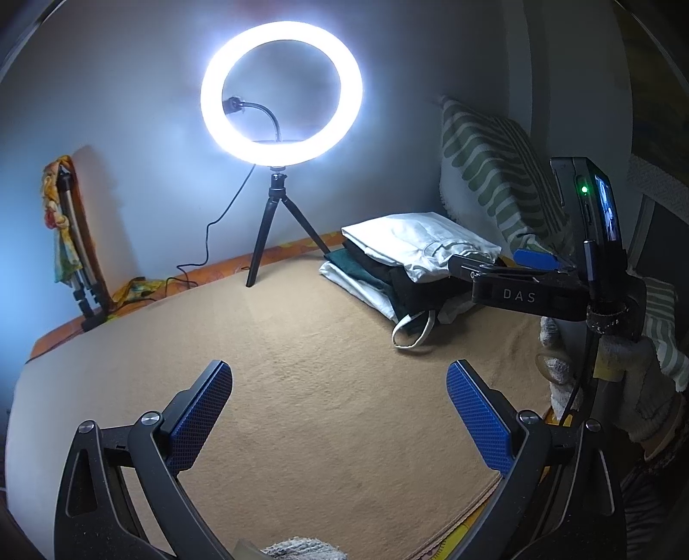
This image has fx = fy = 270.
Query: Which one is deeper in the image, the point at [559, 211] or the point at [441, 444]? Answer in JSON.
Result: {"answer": "point at [559, 211]"}
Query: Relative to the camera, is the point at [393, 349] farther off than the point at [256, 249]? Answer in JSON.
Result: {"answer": false}
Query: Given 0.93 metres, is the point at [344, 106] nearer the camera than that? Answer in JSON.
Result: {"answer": true}
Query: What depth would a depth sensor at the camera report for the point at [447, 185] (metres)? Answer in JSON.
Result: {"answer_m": 0.735}
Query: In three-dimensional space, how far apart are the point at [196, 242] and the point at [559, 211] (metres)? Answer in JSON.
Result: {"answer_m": 1.205}
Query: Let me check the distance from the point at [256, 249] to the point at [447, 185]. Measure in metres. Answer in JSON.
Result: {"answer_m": 0.611}
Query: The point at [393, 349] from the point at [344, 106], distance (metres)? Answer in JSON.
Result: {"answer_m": 0.391}
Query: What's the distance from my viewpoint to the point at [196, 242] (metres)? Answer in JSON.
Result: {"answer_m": 0.502}
